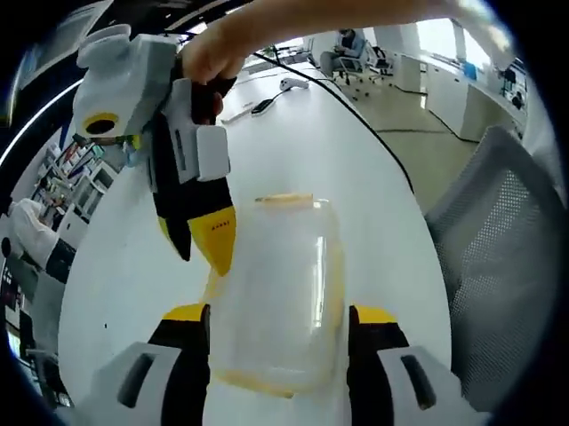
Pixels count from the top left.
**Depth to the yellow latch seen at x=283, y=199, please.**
288 mm, roughly.

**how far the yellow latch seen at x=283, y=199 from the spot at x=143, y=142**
They're about 211 mm apart.

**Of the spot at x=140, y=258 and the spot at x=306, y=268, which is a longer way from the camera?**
The spot at x=140, y=258, it's more distant.

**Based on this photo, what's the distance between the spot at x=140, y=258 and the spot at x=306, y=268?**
Roughly 333 mm.

